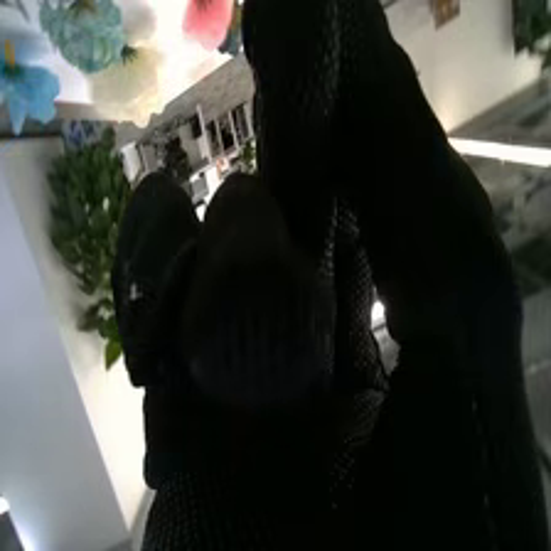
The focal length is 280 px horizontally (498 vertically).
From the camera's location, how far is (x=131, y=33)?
238mm

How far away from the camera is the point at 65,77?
22.7cm

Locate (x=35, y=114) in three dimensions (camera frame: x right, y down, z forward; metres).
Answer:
(-0.172, -0.064, 0.196)

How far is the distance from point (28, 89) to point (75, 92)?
5.9cm

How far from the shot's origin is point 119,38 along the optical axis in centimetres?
18.1

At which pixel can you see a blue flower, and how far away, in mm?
[25,89], 190 mm

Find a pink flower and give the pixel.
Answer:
(210,18)

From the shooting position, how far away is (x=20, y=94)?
0.618ft

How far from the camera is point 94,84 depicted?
9.18 inches

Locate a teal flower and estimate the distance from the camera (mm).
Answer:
(84, 30), 167 mm

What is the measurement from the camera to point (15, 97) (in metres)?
0.187

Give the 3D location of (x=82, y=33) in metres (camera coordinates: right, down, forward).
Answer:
(-0.118, -0.082, 0.166)

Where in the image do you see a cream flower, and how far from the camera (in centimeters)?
(129, 79), 23.7 centimeters

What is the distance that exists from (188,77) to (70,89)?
13.4cm

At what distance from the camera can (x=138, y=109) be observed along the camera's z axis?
0.809 feet

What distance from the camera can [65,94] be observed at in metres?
0.247
